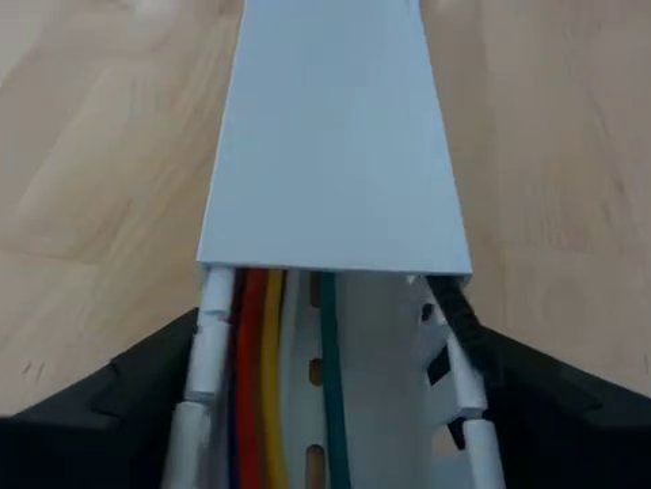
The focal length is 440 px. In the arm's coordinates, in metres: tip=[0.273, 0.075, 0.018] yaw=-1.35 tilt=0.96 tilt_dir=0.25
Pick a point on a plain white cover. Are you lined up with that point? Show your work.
Plain white cover: pixel (335, 192)
Going straight down, the gripper lands at: (323, 325)
Gap right in the picture ≈ 0.002 m
Gap up in the picture ≈ 0.015 m
Picture right, in the arm's axes = (cos(yaw), sin(yaw)) = (cos(-1.35), sin(-1.35)) = (0.219, -0.976)
Picture up, in the arm's axes = (-sin(yaw), cos(yaw)) = (0.976, 0.219)
Move = gap right * picture right + gap up * picture up = 0.002 * (0.219, -0.976) + 0.015 * (0.976, 0.219) = (0.015, 0.001) m
Goal = tip + move = (0.273, 0.075) + (0.015, 0.001) = (0.288, 0.076) m
Length of the move = sqrt(0.015^2 + 0.001^2) = 0.015 m
Lined up (within 0.02 m)? 0.015 < 0.02, so yes
